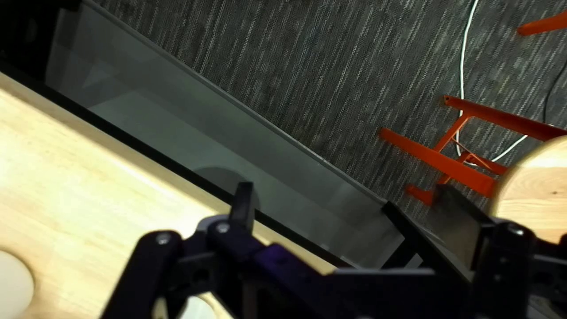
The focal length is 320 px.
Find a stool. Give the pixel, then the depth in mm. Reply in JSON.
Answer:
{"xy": [536, 186], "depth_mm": 683}

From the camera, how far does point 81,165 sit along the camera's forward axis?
0.32m

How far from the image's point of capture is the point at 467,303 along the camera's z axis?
0.241 ft

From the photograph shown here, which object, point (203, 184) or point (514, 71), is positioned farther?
point (514, 71)

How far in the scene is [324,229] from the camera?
1.37m

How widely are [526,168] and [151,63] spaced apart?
120.7 centimetres

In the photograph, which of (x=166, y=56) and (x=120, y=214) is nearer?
(x=120, y=214)

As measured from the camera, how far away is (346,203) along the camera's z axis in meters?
1.35

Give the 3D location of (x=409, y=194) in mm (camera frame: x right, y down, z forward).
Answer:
(518, 141, 1341)

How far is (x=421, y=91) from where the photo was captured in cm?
122.9

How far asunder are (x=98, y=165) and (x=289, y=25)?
1000 mm

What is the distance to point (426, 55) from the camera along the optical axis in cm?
119.4

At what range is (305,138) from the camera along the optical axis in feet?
4.21

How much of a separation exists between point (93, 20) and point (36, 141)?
1.10 m

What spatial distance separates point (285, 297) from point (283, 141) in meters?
1.22

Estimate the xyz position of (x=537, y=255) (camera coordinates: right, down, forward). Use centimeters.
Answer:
(8.3, 3.1, 10.7)

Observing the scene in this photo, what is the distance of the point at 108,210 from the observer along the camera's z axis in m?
0.33

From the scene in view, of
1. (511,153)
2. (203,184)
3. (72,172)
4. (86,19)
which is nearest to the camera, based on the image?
(72,172)
